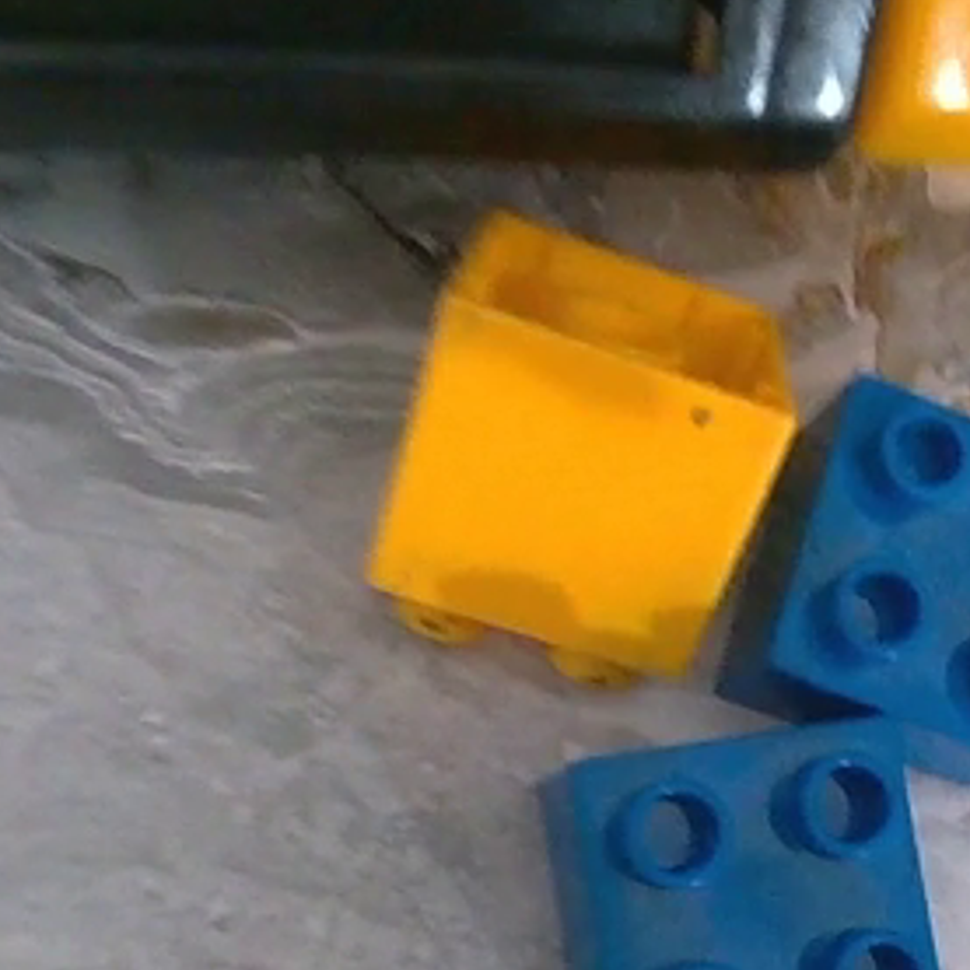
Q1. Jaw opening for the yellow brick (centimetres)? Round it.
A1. 3 centimeters

